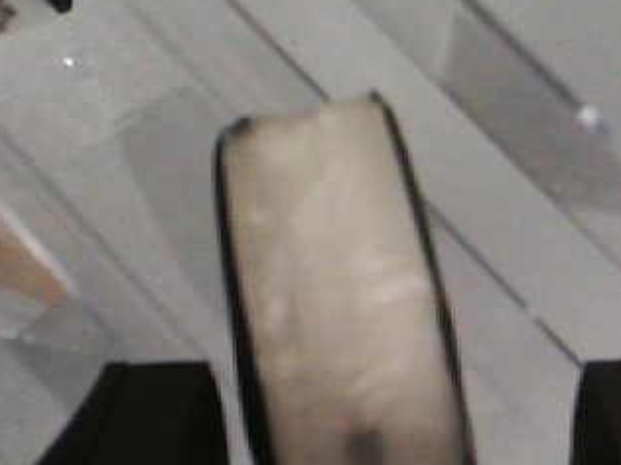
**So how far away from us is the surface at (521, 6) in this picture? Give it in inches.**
11 in

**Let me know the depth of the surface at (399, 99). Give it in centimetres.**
27 cm

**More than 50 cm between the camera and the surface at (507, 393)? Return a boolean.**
False

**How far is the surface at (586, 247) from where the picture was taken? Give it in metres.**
0.27 m

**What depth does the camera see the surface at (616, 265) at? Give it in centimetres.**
27 cm

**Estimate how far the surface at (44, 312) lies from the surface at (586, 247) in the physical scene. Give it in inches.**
6 in

